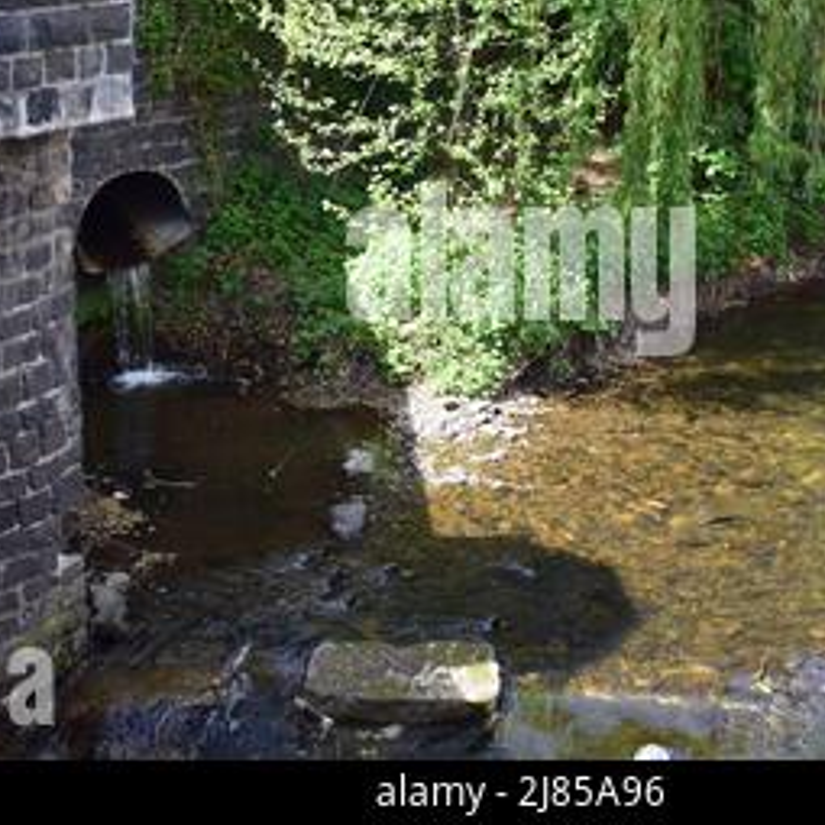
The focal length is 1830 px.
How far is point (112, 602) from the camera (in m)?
10.53
